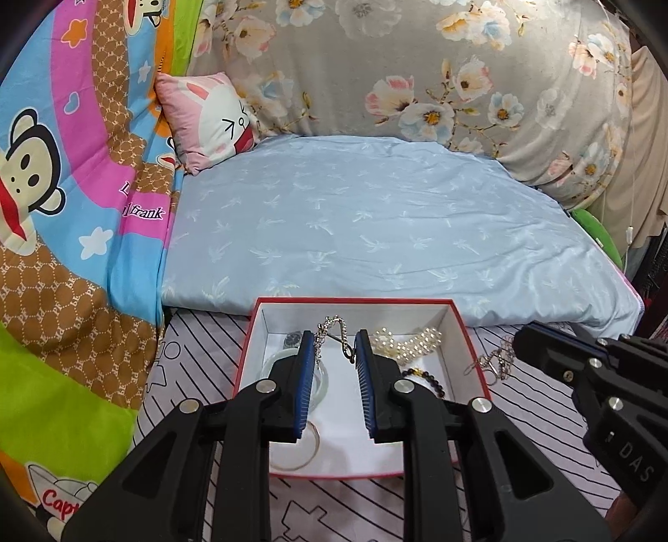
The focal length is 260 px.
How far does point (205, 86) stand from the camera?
56.1 centimetres

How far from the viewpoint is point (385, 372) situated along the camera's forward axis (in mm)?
88

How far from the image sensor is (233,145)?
0.717 metres

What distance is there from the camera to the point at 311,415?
9.16 inches

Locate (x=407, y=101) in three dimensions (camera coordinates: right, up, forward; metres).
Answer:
(0.268, 0.622, 0.765)

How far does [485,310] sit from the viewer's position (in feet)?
1.008

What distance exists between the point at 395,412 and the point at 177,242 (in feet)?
1.425

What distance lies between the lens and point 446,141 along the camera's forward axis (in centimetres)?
87.6

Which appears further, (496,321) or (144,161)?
(144,161)

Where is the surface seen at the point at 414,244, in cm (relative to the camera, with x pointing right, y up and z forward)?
(13.5, 4.5, 41.6)

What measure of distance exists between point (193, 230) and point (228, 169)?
32.8cm

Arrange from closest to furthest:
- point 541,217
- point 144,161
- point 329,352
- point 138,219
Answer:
1. point 329,352
2. point 138,219
3. point 144,161
4. point 541,217

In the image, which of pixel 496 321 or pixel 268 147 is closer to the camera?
pixel 496 321

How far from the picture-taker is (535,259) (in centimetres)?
41.4

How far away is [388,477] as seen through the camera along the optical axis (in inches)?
7.13

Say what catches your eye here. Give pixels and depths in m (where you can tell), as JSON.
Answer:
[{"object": "silver chain", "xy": [331, 327]}, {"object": "red box", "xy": [454, 347], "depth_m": 0.264}]

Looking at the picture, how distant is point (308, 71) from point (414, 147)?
477 millimetres

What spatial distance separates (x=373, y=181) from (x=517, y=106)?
2.487 ft
